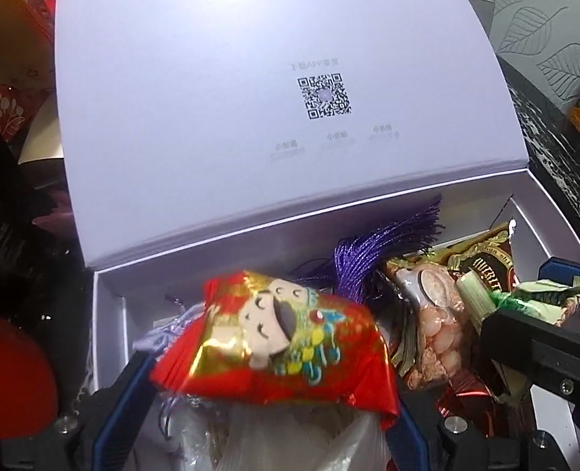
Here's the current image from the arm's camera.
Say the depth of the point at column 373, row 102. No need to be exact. Maybe 0.13 m.
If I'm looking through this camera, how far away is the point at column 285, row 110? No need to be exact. The camera is 0.13 m from the point at column 285, row 110.
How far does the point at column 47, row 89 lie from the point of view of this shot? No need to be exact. It's 0.16 m away.
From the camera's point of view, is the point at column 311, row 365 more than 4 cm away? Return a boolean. True
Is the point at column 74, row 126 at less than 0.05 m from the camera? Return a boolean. False
